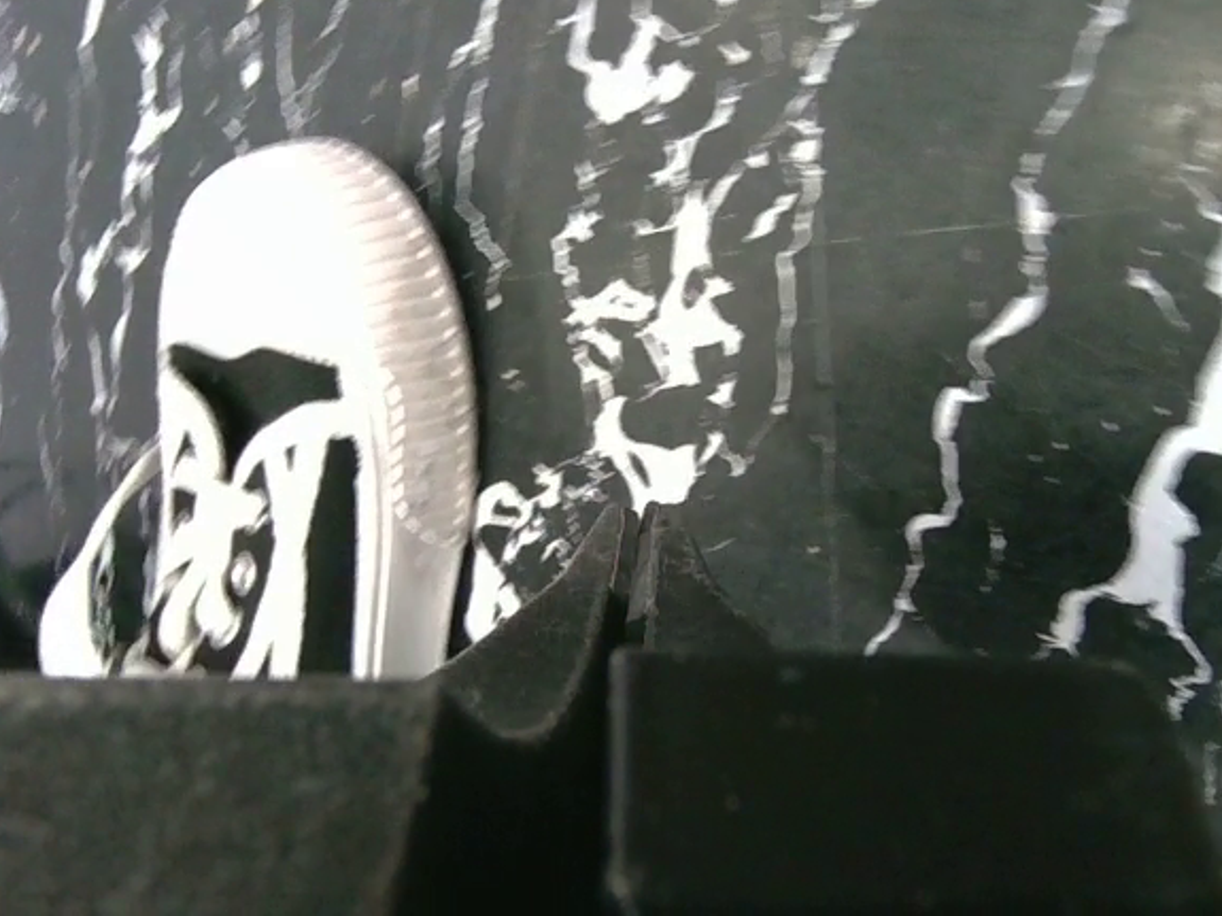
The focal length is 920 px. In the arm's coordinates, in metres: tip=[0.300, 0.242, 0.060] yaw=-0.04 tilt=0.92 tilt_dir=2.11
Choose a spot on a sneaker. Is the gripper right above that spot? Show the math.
Sneaker: pixel (307, 458)
Where the gripper would land: (780, 474)
Error right in the image ≈ -0.093 m
Error up in the image ≈ 0.000 m
Image right, in the arm's axes = (cos(yaw), sin(yaw)) = (cos(-0.04), sin(-0.04)) = (0.999, -0.040)
Image up, in the arm's axes = (-sin(yaw), cos(yaw)) = (0.040, 0.999)
Move = error right × image right + error up × image up = -0.093 × (0.999, -0.040) + 0.000 × (0.040, 0.999) = (-0.093, 0.004) m
Target = tip + move = (0.300, 0.242) + (-0.093, 0.004) = (0.207, 0.246) m
Distance to move = √((-0.093)² + 0.004²) = 0.093 m
Lined up (within 0.02 m)? 0.093 ≥ 0.02, so no
